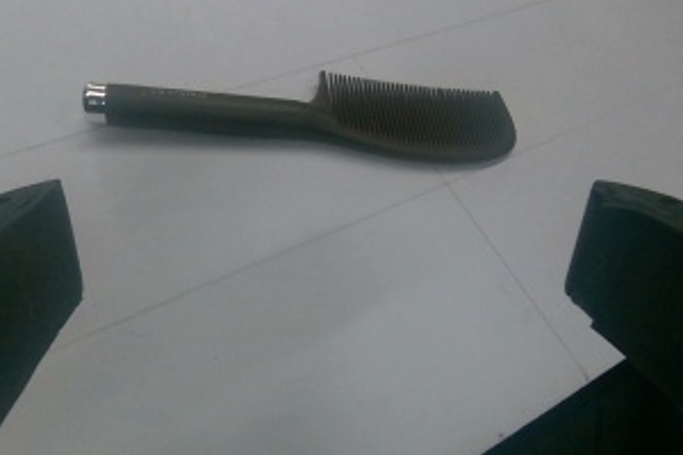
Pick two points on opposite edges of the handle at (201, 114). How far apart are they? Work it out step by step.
True size ≈ 1.9 cm
Endpoints: (200, 131), (203, 91)
Size in pixels = √((203 - 200)² + (131 - 91)²) = 40 px
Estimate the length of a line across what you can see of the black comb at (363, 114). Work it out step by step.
True size ≈ 21.8 cm
Endpoints: (86, 84), (516, 132)
Size in pixels = √((516 - 86)² + (132 - 84)²) = 433 px
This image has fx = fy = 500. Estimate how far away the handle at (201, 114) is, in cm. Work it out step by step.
Distance from the camera = focal length × true size / size in pixels = 500 × 1.9 / 40 = 23.8 cm
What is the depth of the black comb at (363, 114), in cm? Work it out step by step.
Distance from the camera = focal length × true size / size in pixels = 500 × 21.8 / 433 = 25.2 cm
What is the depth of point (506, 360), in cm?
21.0
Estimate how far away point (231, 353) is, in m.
0.194
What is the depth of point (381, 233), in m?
0.229
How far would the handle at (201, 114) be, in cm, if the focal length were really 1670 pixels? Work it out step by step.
Distance from the camera = focal length × true size / size in pixels = 1670 × 1.9 / 40 = 79.3 cm
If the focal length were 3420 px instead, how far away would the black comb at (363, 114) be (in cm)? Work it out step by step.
Distance from the camera = focal length × true size / size in pixels = 3420 × 21.8 / 433 = 172.2 cm
